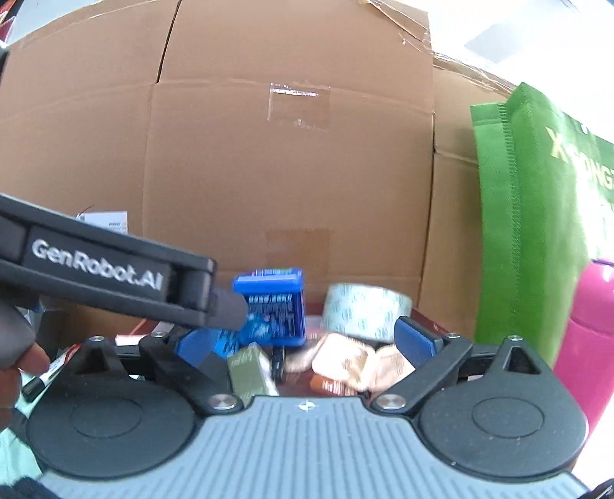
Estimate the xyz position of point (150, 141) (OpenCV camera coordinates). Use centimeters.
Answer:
(-15.7, -11.2, 23.4)

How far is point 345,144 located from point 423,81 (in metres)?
0.136

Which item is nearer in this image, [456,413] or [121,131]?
[456,413]

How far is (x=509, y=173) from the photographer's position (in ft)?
0.722

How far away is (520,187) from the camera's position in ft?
0.683

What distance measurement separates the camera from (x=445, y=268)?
1.011 feet

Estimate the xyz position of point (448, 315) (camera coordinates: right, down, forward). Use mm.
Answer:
(171, 74, 317)

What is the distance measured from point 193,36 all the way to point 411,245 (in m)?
0.334

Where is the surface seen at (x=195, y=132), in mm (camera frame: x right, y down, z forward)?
(-110, -118, 241)

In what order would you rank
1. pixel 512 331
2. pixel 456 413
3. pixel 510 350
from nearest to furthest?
pixel 456 413
pixel 510 350
pixel 512 331

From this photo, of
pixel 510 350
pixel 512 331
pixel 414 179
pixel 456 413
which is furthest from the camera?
pixel 414 179

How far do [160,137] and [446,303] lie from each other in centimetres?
36.7

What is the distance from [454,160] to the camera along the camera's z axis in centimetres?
29.1

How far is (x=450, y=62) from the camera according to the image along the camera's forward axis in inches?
10.84

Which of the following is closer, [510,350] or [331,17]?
[510,350]

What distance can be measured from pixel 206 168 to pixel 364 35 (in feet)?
0.766

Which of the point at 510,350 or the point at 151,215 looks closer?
the point at 510,350

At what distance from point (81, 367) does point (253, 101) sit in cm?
26.0

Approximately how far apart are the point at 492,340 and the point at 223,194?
0.306m

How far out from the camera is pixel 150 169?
0.239 metres

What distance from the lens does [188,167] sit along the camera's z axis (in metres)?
0.246

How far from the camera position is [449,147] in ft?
0.945

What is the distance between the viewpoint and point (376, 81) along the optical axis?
0.862ft
